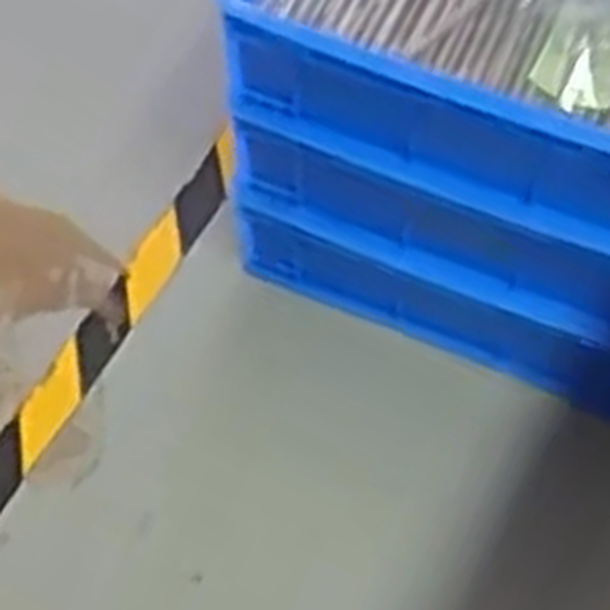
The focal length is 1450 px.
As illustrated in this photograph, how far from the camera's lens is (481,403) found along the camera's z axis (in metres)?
1.205

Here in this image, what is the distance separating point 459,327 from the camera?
1184 millimetres

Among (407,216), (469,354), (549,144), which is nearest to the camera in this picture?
(549,144)

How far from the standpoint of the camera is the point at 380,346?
1.235 metres

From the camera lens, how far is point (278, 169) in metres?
1.125

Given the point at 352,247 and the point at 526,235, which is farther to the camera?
the point at 352,247

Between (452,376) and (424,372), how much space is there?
0.98 inches

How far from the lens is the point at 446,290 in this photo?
1147mm

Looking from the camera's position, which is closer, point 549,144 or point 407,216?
point 549,144

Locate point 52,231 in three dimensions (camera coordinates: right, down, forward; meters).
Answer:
(-0.214, -0.062, 1.249)

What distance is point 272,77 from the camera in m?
1.048

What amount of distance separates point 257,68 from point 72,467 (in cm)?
34.9

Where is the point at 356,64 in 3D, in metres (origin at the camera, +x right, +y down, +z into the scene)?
(0.035, -0.162, 0.990)

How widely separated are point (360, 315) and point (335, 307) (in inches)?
0.89

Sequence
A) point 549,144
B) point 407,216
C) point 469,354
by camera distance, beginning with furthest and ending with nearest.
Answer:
point 469,354 → point 407,216 → point 549,144

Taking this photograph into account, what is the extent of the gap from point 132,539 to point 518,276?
0.363m

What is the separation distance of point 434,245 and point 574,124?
0.661 ft

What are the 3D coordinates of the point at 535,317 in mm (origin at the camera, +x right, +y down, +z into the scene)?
(179, 10, 1122)

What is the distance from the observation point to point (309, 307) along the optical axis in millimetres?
1244

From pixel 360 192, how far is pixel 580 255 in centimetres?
17.5

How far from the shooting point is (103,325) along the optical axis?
1225 mm

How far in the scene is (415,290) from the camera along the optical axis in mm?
1169

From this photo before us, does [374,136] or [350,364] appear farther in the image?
[350,364]
